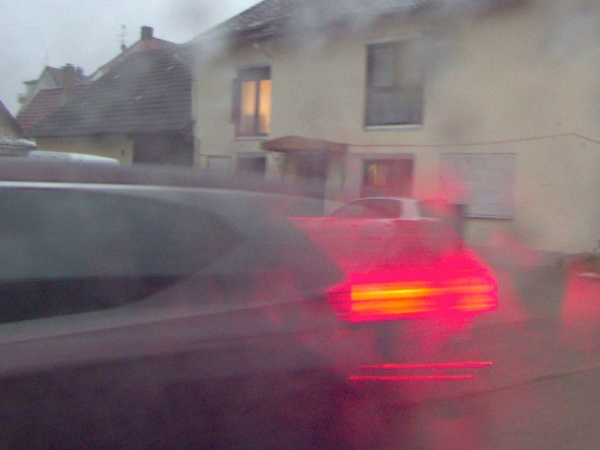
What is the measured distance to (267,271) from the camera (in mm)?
2469

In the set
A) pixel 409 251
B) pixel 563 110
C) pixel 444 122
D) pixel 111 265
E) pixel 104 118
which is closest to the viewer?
pixel 111 265

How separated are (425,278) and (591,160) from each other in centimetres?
1461

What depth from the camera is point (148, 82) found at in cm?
2933

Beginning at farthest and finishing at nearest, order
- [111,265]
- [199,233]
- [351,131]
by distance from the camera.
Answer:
[351,131] → [199,233] → [111,265]

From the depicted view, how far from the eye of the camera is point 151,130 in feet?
88.0

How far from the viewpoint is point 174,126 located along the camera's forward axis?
2584 cm

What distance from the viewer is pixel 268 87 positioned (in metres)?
21.0

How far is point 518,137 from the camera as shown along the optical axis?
52.3 ft

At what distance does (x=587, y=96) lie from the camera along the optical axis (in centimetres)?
1564

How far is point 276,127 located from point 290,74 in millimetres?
1514

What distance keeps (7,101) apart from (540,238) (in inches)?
1298

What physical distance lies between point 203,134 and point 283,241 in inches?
903

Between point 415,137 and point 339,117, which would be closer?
point 415,137

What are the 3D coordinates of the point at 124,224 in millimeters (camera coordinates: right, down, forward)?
(-537, -2, 2254)

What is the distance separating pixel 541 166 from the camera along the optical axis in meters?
15.6

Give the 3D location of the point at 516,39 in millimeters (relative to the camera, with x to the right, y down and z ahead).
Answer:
(4864, -4013, 15932)

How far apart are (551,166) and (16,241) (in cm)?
1464

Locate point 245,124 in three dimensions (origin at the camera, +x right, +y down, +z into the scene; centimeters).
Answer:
(-181, -319, 2394)

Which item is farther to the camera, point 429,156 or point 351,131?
point 351,131

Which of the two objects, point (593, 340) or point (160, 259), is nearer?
point (160, 259)

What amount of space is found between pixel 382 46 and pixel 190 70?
878 cm

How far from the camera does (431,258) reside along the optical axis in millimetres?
2866
